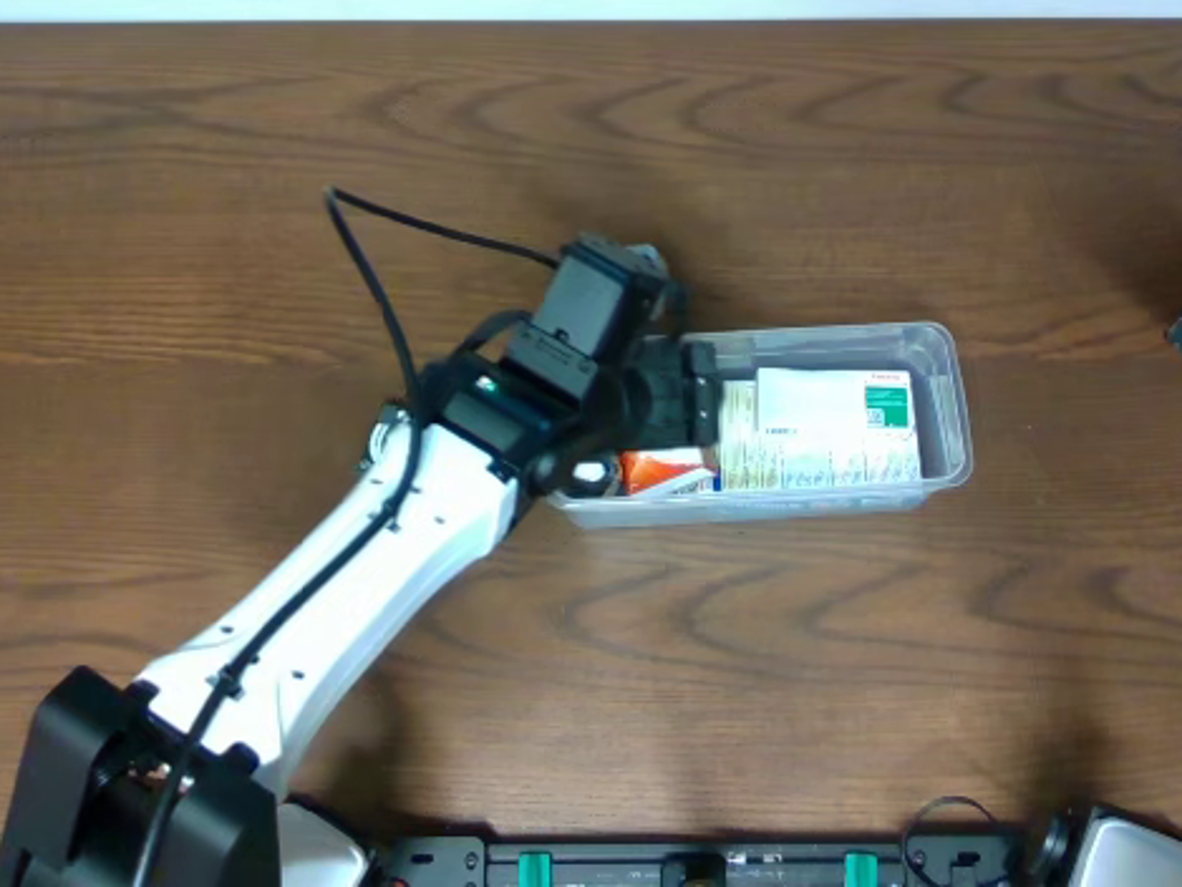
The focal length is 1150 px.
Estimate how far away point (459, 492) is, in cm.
51.6
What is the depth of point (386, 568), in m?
0.485
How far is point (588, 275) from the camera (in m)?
0.583
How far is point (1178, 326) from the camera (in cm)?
68.2
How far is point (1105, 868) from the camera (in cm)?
65.2
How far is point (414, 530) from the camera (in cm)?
50.0
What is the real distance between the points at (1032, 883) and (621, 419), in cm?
39.6
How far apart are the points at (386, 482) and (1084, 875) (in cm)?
46.7
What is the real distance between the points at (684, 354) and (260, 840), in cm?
37.8
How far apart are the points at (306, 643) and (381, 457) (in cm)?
10.1
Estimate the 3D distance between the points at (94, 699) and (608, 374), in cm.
33.4
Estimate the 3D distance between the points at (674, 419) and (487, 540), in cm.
19.4
